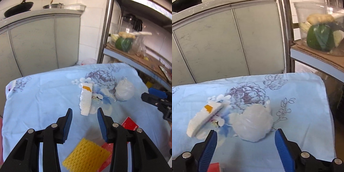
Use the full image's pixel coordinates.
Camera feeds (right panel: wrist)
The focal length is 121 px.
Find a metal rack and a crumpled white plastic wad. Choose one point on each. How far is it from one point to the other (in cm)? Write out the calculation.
Metal rack: pixel (343, 73), depth ~ 23.2 cm
Crumpled white plastic wad: pixel (255, 124), depth ~ 16.3 cm
Offset in the image plane ~ 26.2 cm
Depth offset = 23.2 - 16.3 = 6.9 cm
Straight-line distance = sqrt(offset in the image plane**2 + depth offset**2) = sqrt(26.2**2 + 6.9**2) = 27.1 cm
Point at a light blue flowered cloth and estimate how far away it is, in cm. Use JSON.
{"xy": [304, 108], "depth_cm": 20.7}
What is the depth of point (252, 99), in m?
0.265
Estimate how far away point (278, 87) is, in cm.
25.0
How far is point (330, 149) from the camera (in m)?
0.133
